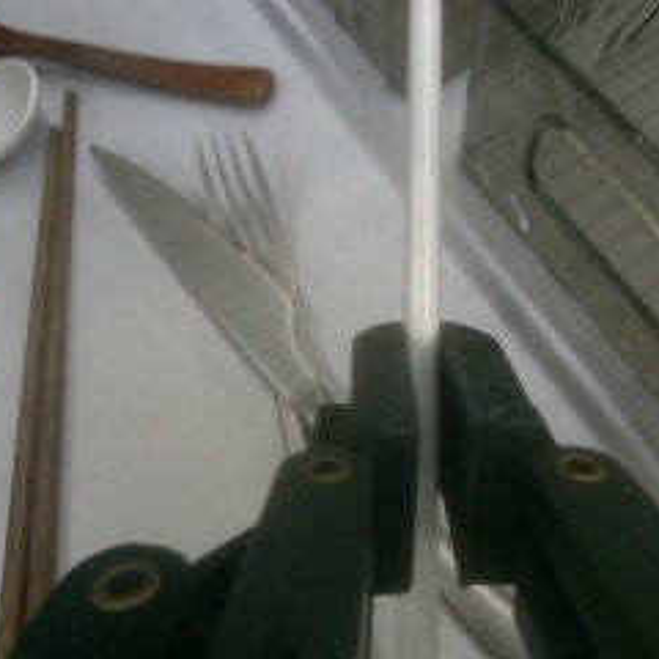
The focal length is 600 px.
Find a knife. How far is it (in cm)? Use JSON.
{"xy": [248, 306], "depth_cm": 19.1}
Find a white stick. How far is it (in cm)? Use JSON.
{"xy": [421, 300], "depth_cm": 8.6}
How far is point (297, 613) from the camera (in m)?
0.05
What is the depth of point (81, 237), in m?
0.21
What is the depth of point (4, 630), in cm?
16.8
